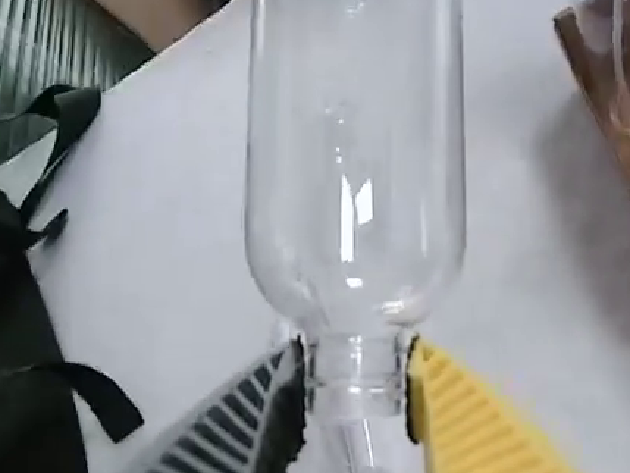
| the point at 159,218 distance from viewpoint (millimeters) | 492 |
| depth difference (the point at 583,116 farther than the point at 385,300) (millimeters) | 207 |
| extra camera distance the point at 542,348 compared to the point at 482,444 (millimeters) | 191 |
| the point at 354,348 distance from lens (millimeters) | 129 |
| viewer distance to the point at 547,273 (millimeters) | 306 |
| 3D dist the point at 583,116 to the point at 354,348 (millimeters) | 261 |
